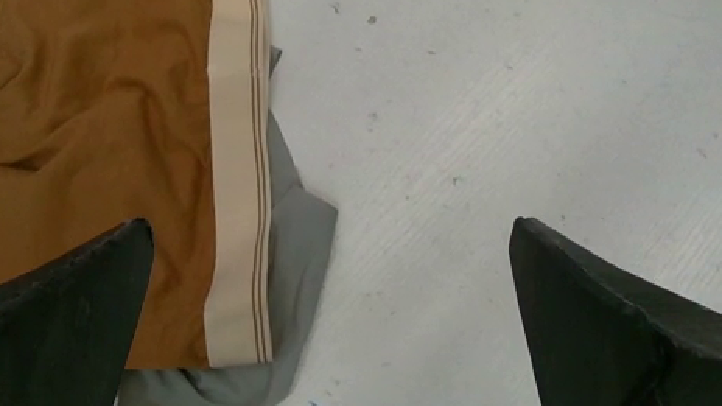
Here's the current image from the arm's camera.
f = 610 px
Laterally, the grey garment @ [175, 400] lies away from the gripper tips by 10.2 cm left.
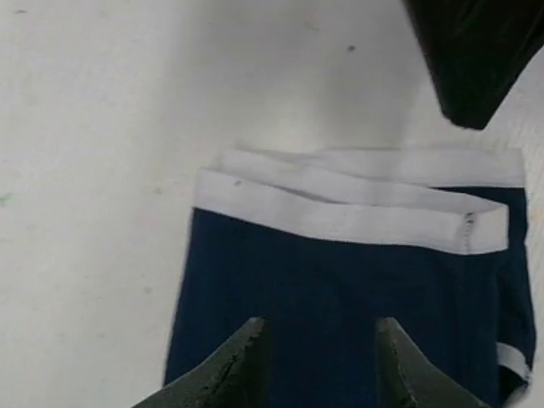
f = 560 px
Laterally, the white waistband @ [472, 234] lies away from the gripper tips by 6.1 cm right.
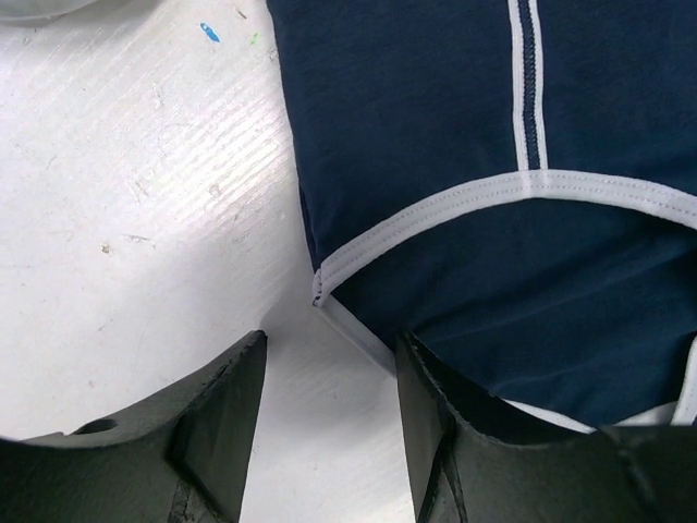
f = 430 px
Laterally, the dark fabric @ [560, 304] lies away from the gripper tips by 7.8 cm right.
